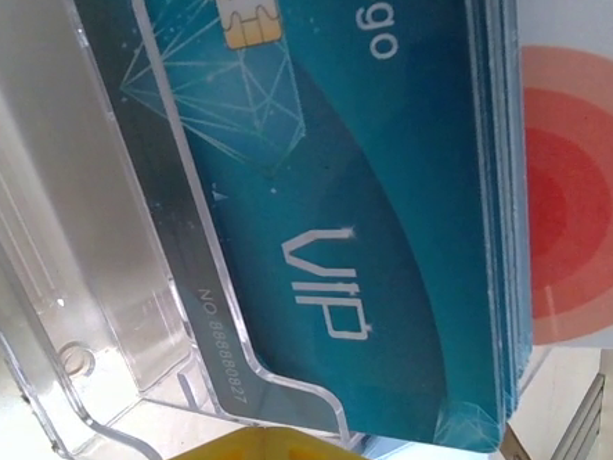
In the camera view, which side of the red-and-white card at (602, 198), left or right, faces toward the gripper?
left

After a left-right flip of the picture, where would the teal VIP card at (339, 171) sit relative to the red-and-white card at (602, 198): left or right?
right

